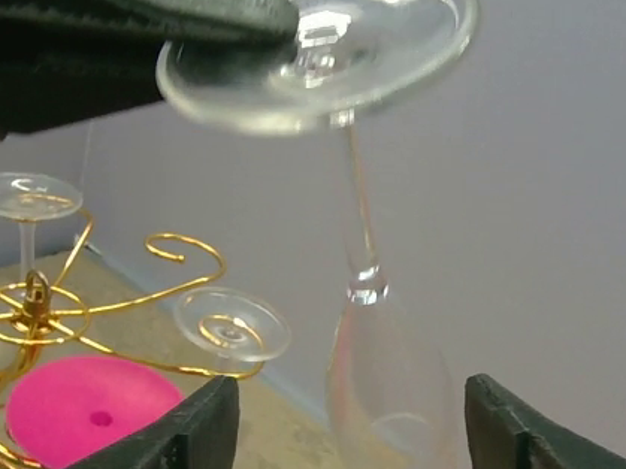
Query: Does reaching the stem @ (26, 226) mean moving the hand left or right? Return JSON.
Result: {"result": "left"}
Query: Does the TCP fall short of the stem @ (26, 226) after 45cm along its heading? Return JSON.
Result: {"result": false}
